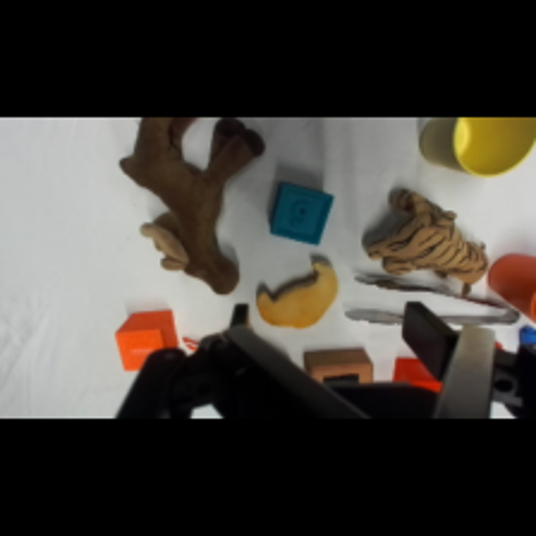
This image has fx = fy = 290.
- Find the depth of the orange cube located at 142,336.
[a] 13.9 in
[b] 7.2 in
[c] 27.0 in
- [a] 13.9 in
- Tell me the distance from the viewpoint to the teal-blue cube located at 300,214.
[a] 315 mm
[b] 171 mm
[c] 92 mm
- [a] 315 mm
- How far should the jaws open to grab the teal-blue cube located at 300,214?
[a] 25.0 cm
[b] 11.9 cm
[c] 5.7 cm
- [c] 5.7 cm
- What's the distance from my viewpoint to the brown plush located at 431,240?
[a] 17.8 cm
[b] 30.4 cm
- [b] 30.4 cm
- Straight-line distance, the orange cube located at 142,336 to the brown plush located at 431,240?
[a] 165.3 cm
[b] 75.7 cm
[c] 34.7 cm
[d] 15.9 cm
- [c] 34.7 cm
